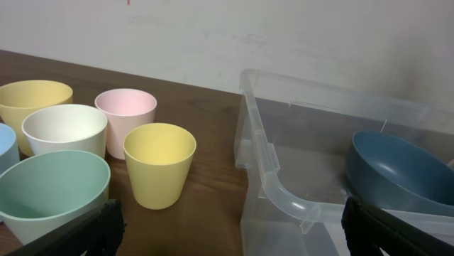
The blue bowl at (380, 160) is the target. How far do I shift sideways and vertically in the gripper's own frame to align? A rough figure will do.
Right by 11 inches / down by 6 inches.
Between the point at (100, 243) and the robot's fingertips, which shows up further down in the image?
The point at (100, 243).
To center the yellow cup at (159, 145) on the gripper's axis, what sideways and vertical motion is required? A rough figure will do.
Left by 3 inches / down by 3 inches.
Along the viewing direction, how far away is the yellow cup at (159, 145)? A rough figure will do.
12 inches.
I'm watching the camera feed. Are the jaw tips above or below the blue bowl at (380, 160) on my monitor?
Below.
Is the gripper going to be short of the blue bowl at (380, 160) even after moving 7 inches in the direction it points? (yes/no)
Yes.
